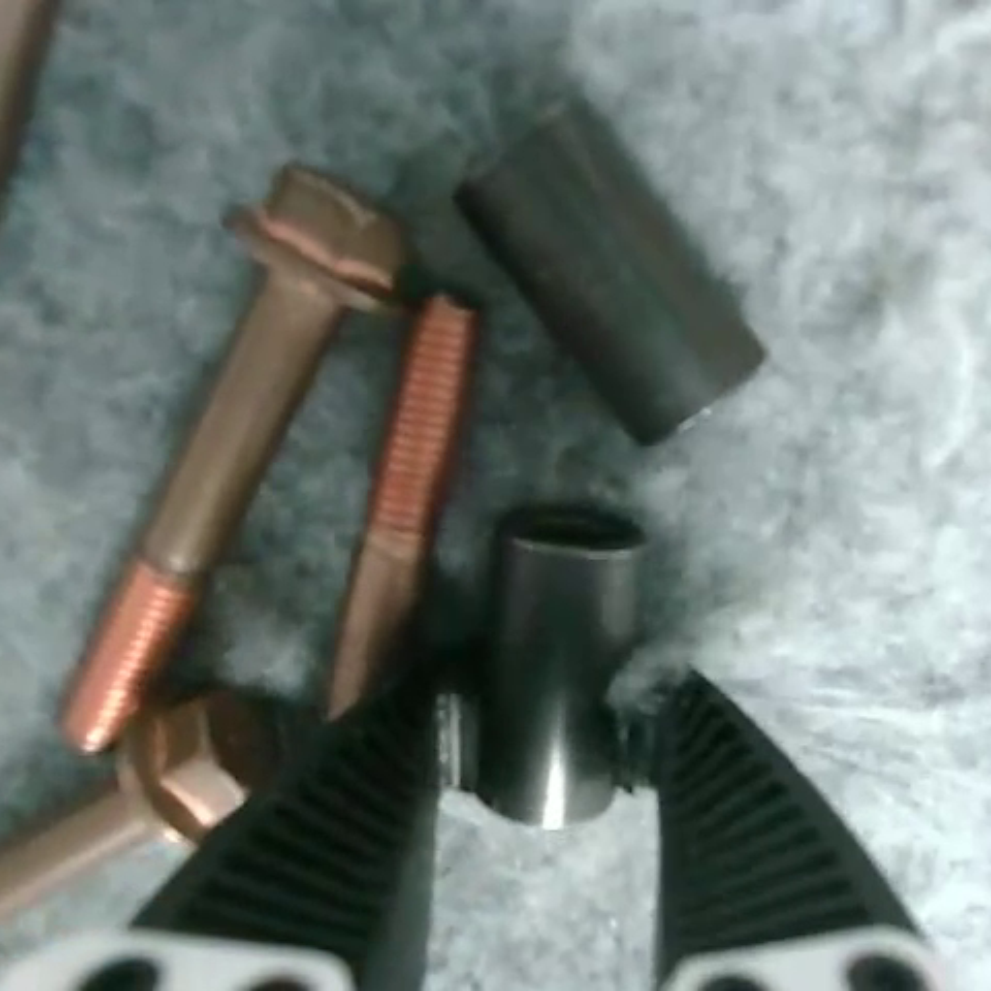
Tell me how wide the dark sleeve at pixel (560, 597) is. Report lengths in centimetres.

1.6cm.

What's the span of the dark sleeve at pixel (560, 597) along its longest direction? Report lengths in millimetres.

38mm.

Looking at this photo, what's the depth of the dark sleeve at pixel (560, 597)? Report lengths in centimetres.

10.2cm.

